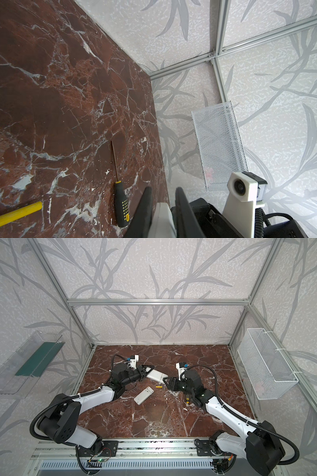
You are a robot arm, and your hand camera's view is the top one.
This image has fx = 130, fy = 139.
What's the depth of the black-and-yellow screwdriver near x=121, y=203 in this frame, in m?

It's 0.321 m away.

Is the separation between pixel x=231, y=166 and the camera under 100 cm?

yes

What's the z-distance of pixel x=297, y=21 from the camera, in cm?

I'd say 56.7 cm.

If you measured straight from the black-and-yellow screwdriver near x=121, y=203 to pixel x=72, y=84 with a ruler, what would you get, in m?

Estimated: 0.272 m.

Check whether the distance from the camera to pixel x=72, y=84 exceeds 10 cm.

yes

